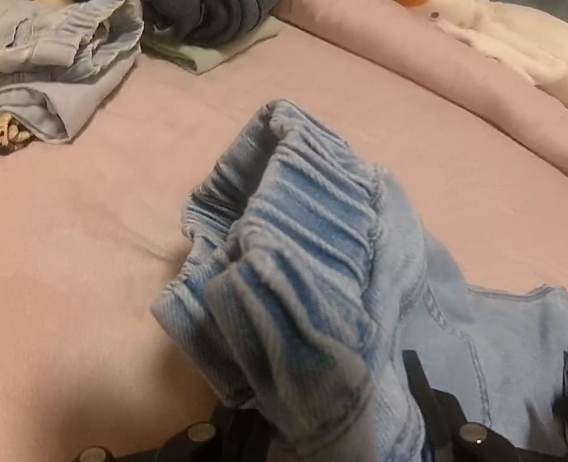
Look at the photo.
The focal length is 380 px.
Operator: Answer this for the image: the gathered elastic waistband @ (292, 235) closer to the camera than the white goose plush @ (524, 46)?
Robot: yes
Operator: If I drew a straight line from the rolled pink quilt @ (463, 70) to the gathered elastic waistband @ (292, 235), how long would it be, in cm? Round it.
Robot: 47
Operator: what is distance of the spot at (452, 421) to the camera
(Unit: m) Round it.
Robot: 0.08
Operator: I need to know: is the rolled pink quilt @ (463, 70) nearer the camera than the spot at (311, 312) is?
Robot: no
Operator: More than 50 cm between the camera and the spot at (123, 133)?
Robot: no
